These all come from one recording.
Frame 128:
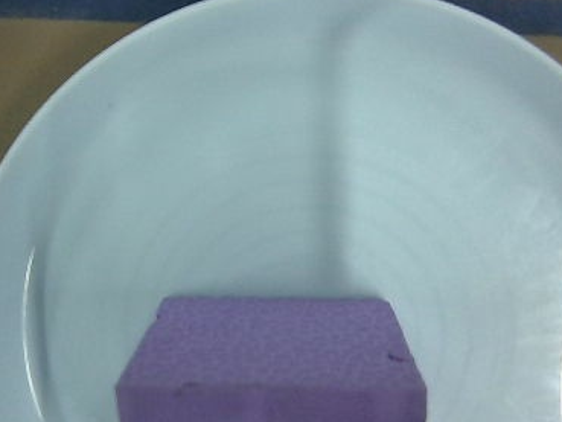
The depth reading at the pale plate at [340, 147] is 8 inches.
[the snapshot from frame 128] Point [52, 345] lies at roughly 8 inches from the camera.
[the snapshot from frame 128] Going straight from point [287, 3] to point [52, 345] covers 5 inches.
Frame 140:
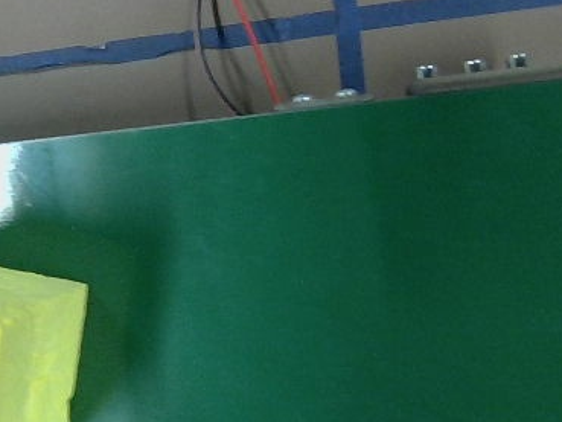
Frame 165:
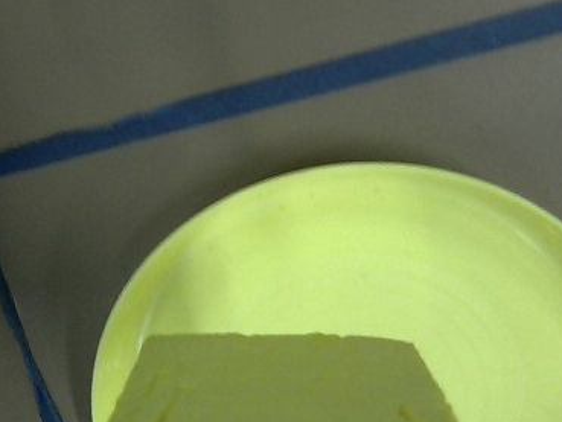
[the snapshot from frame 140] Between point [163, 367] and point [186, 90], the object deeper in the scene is point [186, 90].
